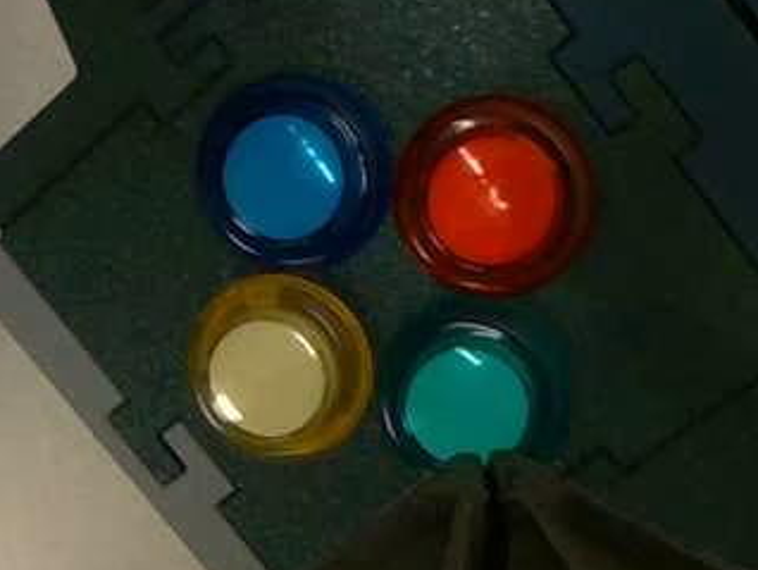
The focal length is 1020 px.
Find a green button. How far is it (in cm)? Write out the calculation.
Position in the image: (468, 406)
Edges: (403, 403), (529, 396)
Apparent size = √((529 − 403)² + (403 − 396)²) = 126 px
Real size ≈ 2.0 cm
Distance = focal length × real size / apparent size = 1020 × 2.0 / 126 = 16.2 cm
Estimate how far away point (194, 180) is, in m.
0.169
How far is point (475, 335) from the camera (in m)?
0.164
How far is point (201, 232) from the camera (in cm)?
17.3
